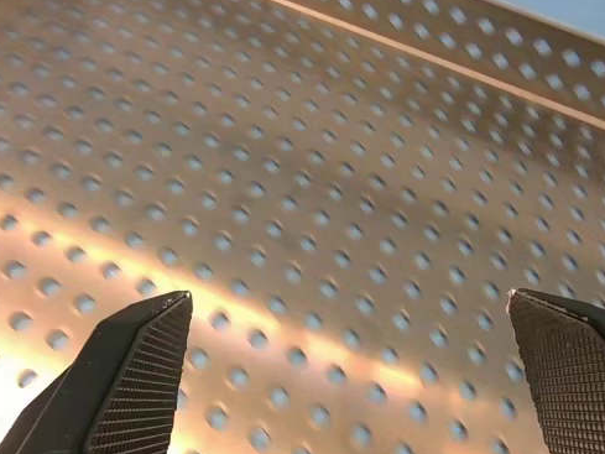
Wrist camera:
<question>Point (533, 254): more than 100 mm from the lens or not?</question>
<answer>yes</answer>
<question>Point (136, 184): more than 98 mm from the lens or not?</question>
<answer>yes</answer>
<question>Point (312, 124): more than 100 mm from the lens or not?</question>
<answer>yes</answer>
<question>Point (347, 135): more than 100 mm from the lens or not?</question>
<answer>yes</answer>
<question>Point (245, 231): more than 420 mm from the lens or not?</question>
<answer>no</answer>
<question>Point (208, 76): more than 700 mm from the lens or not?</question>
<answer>no</answer>
